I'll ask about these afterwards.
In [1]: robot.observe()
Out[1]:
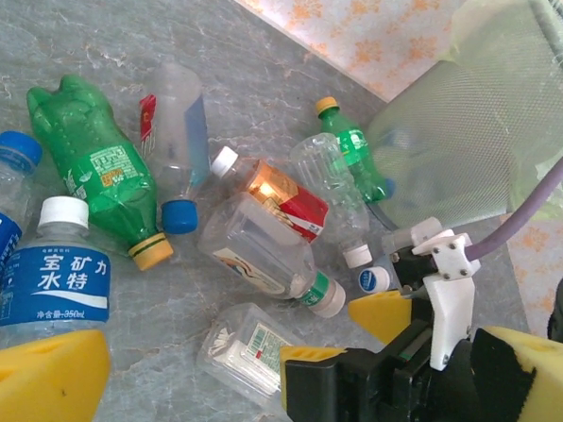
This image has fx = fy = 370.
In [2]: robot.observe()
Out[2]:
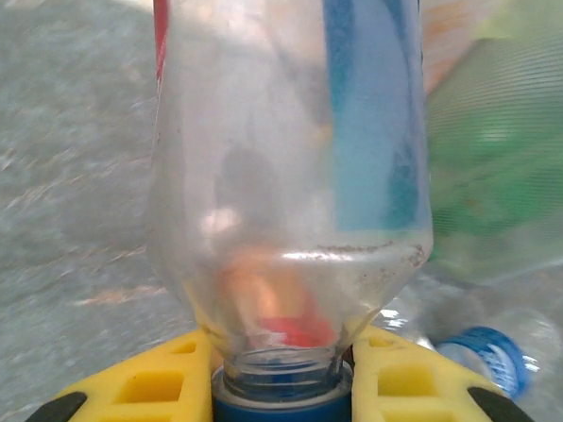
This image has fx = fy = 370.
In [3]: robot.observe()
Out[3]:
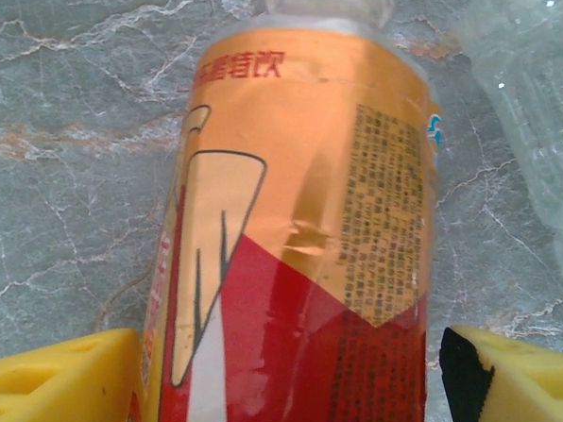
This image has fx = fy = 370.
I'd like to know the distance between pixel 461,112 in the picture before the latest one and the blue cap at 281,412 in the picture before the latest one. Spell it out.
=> Twelve inches
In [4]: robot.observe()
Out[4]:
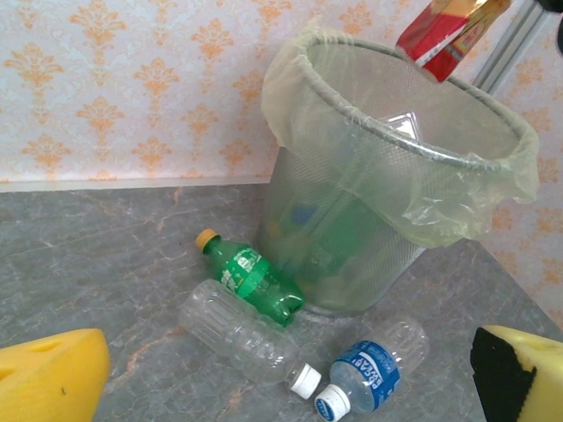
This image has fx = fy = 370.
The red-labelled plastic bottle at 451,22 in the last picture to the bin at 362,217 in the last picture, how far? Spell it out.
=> Eight inches
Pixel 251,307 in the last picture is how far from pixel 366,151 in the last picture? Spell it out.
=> Eight inches
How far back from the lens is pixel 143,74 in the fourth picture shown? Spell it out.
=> Twenty inches
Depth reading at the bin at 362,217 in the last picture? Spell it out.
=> Fourteen inches
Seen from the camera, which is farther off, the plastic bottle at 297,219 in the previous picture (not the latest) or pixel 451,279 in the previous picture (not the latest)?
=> Pixel 451,279 in the previous picture (not the latest)
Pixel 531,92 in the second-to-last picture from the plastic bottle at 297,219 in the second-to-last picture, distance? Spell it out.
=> Four inches
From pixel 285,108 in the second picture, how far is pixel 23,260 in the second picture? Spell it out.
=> Ten inches
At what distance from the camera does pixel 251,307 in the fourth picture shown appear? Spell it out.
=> Sixteen inches
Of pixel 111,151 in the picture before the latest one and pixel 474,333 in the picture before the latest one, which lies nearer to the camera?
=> Pixel 474,333 in the picture before the latest one
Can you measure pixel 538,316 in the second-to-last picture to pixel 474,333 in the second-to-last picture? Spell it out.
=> Two inches
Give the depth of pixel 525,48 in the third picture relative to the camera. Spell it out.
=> Five inches
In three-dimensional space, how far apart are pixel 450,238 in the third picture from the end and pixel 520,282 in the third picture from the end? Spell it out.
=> Eight inches
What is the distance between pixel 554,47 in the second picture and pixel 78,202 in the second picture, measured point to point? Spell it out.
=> Thirteen inches
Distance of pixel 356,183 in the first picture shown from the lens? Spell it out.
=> Nineteen inches
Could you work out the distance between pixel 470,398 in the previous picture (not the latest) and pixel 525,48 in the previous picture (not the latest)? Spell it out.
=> Four inches
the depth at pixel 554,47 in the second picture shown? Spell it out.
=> Nine inches
